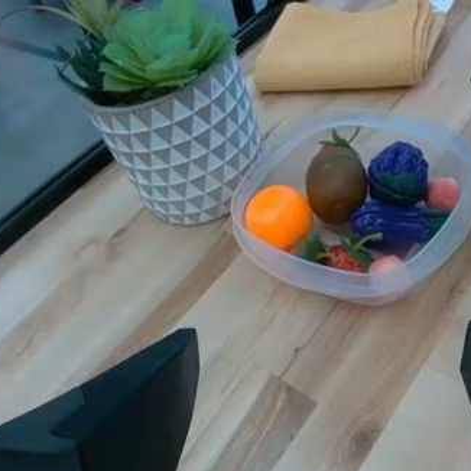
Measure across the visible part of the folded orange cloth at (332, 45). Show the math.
Actual size ~ 19.5 cm
Endpoints: (262, 48), (437, 43)
Size in pixels = sqrt((437 - 262)**2 + (48 - 43)**2) = 175 px
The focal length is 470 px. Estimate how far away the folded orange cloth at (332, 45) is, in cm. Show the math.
Depth = focal length * actual size / size in pixels = 470 * 19.5 / 175 = 52.4 cm
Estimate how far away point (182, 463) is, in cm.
30.0
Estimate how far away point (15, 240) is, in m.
0.477
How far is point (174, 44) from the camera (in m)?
0.338
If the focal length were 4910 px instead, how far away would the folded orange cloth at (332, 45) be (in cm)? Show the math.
Depth = focal length * actual size / size in pixels = 4910 * 19.5 / 175 = 547.1 cm
